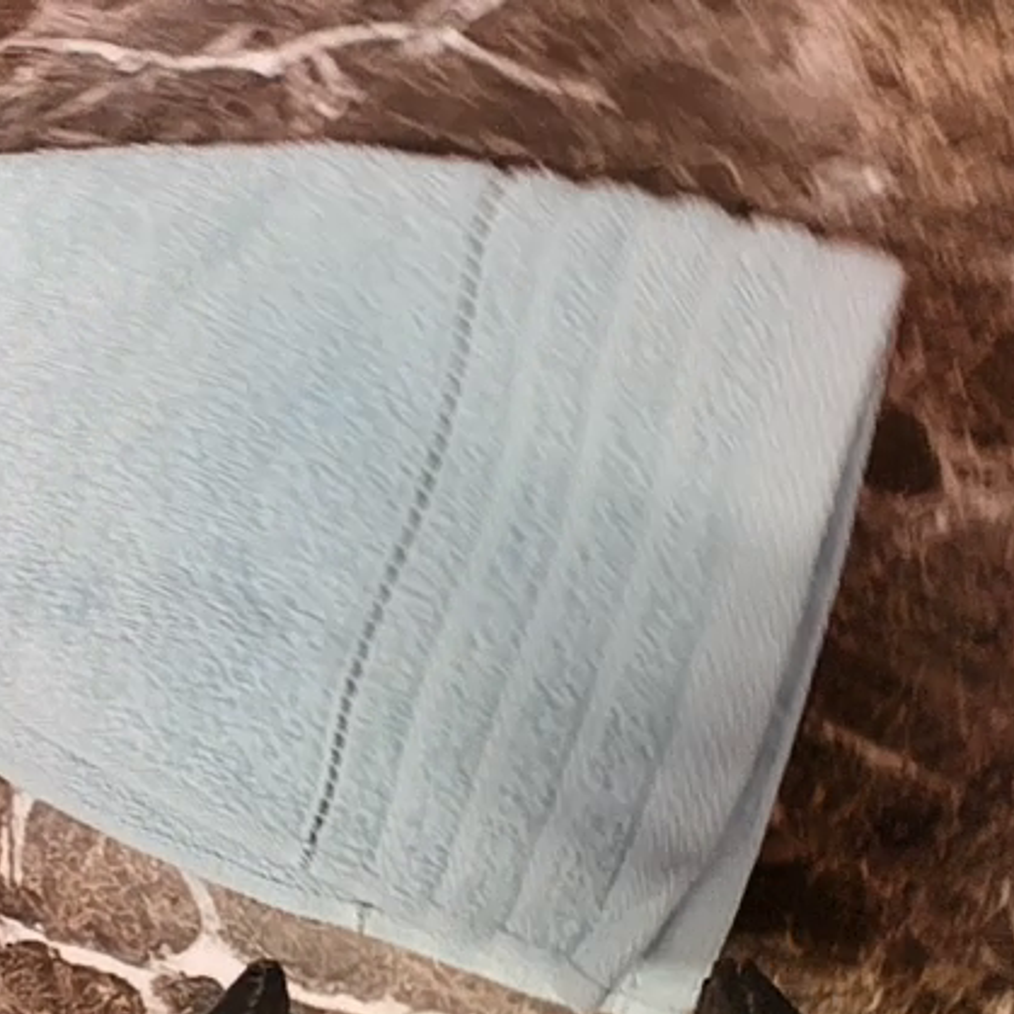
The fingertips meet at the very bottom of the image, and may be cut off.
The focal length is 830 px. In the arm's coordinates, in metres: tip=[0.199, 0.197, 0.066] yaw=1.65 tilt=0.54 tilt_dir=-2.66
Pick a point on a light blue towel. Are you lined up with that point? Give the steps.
Light blue towel: at (354, 519)
Going straight down, the gripper lands at: (561, 889)
Offset right in the picture ≈ -0.041 m
Offset up in the picture ≈ 0.067 m
Picture right, in the arm's axes = (cos(yaw), sin(yaw)) = (cos(1.65), sin(1.65)) = (-0.079, 0.997)
Picture up, in the arm's axes = (-sin(yaw), cos(yaw)) = (-0.997, -0.079)
Move = offset right × picture right + offset up × picture up = -0.041 × (-0.079, 0.997) + 0.067 × (-0.997, -0.079) = (-0.064, -0.046) m
New position = tip + move = (0.199, 0.197) + (-0.064, -0.046) = (0.135, 0.151) m
Distance to move = √((-0.064)² + (-0.046)²) = 0.079 m
Lined up (within 0.02 m)? 0.079 ≥ 0.02, so no
